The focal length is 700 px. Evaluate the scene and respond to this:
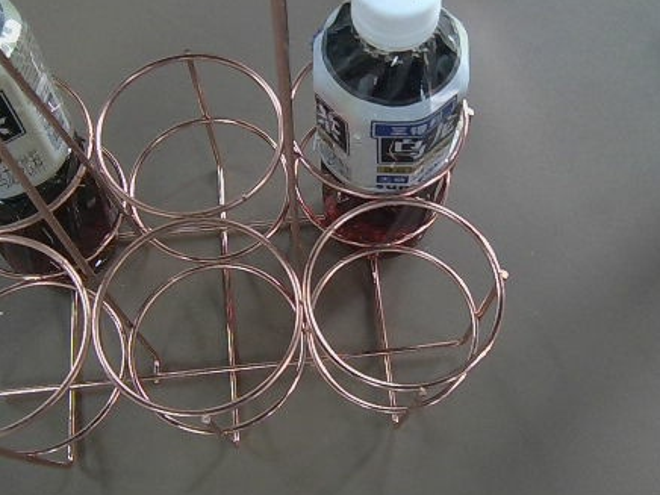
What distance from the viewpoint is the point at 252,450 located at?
1.263 feet

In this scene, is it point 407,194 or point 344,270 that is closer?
point 407,194

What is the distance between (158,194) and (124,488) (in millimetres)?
174

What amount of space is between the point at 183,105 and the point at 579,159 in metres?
0.260

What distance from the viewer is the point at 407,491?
0.377 meters

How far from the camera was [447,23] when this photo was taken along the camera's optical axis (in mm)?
266

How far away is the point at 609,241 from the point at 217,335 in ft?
0.810

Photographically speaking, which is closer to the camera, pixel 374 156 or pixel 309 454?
pixel 374 156

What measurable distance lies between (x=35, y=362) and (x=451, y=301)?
0.241 meters

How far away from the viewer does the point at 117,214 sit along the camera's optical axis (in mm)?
407

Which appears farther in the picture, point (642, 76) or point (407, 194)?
point (642, 76)

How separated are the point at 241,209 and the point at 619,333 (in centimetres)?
24.1

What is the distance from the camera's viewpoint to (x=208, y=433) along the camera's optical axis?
0.385 metres

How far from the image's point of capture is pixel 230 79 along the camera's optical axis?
1.556ft

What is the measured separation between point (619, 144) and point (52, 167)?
0.346m

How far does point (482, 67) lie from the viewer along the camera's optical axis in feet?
1.577

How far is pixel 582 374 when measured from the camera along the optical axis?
402 mm

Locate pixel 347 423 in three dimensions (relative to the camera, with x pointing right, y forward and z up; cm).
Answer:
(1.0, 39.1, -9.8)

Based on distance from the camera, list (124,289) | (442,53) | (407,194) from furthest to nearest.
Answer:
(124,289)
(407,194)
(442,53)

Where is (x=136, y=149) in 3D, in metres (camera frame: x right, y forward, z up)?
(-0.122, 0.454, 0.062)

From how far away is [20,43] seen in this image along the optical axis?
0.905 feet

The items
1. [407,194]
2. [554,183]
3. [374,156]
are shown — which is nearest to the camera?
[374,156]

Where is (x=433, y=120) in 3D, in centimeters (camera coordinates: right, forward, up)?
(4.0, 27.0, 4.9)
